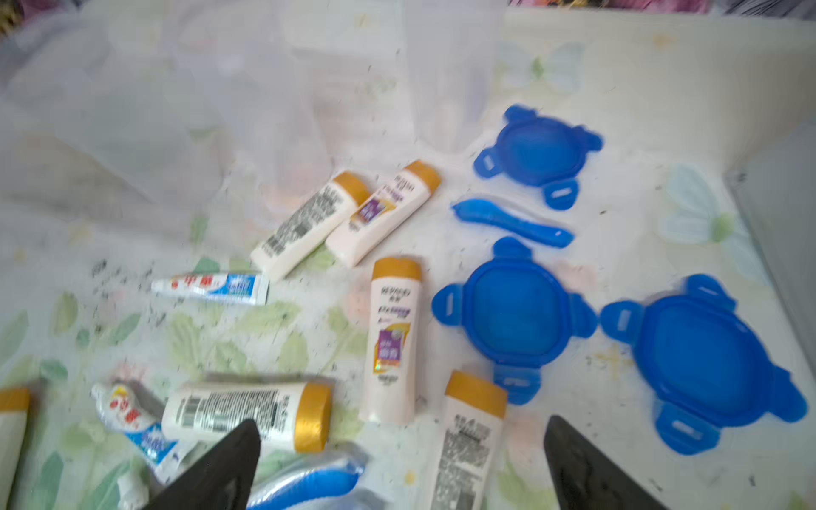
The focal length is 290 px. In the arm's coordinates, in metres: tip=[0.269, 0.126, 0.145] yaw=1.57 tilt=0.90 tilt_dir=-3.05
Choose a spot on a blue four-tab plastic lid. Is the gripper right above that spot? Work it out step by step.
Blue four-tab plastic lid: at (539, 151)
Spot straight below the gripper: (421, 417)
Gap right in the picture ≈ 0.125 m
Gap up in the picture ≈ 0.228 m
Picture right, in the arm's axes = (cos(yaw), sin(yaw)) = (cos(1.57), sin(1.57)) = (0.001, 1.000)
Picture up, in the arm's axes = (-sin(yaw), cos(yaw)) = (-1.000, 0.001)
Move = gap right * picture right + gap up * picture up = 0.125 * (0.001, 1.000) + 0.228 * (-1.000, 0.001) = (-0.228, 0.125) m
New position = tip + move = (0.269, 0.126) + (-0.228, 0.125) = (0.041, 0.251) m
Length of the move = sqrt((-0.228)^2 + 0.125^2) = 0.260 m
Lined up (within 0.02 m)? 0.260 >= 0.02, so no
